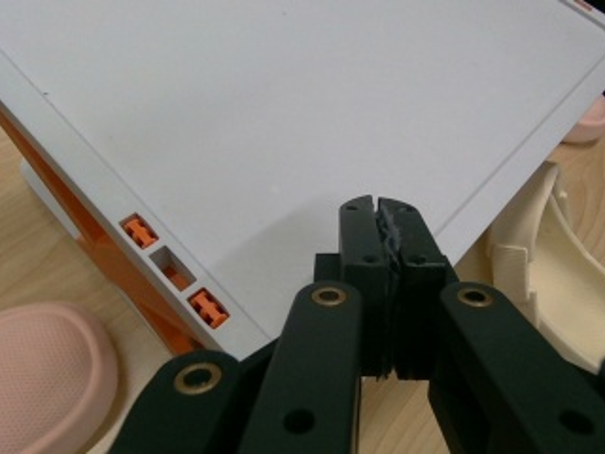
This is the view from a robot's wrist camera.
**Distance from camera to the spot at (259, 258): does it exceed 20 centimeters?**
no

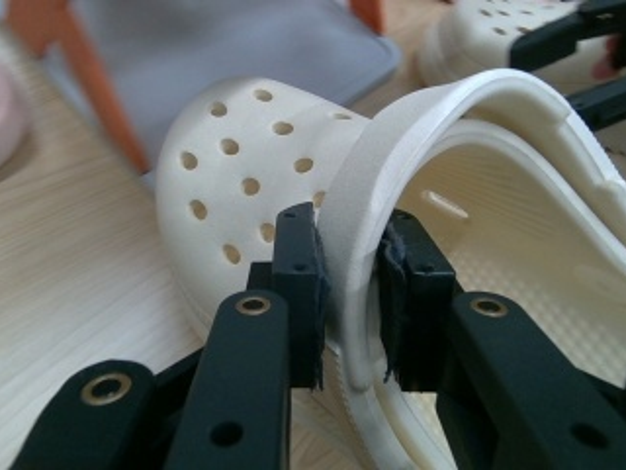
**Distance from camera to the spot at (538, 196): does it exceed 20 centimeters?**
no

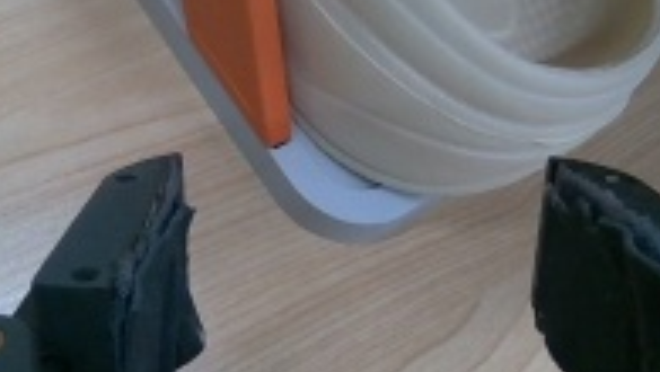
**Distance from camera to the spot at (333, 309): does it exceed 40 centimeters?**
no

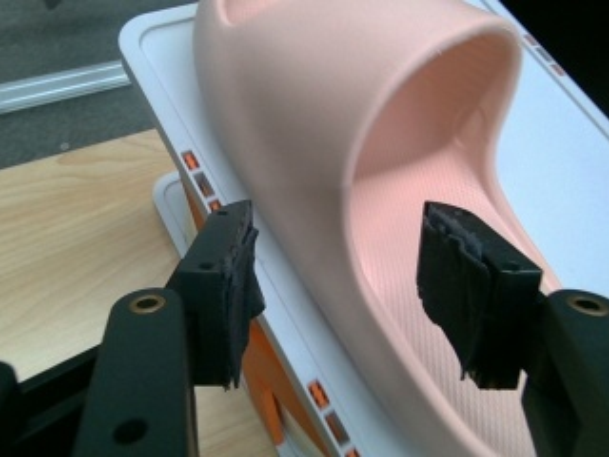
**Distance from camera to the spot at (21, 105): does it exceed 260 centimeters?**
no

